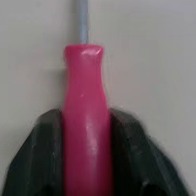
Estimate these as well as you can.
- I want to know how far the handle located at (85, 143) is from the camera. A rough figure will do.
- 0.08 meters
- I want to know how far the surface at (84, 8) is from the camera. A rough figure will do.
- 0.12 meters
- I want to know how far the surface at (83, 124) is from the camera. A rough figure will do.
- 0.08 meters
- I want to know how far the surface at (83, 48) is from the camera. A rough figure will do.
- 0.10 meters
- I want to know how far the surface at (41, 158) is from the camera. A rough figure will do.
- 0.06 meters
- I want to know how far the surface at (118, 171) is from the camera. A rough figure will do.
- 0.07 meters
